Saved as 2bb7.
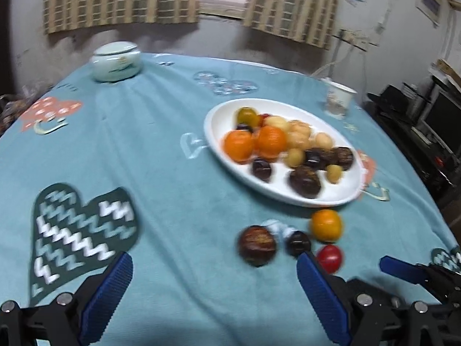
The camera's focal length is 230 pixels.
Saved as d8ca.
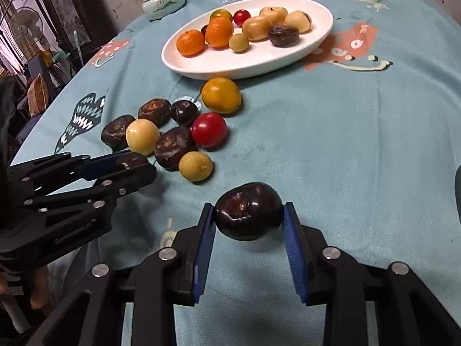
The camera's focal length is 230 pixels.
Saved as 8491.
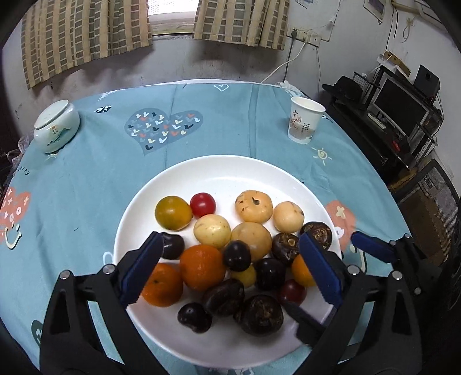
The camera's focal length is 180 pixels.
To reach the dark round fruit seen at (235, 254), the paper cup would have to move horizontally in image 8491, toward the left.
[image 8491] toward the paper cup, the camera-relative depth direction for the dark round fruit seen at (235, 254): farther
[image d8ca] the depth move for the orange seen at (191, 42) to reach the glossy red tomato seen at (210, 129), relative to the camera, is closer
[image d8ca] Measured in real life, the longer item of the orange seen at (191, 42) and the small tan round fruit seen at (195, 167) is the orange.
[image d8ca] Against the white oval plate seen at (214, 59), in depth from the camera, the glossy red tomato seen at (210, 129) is closer.
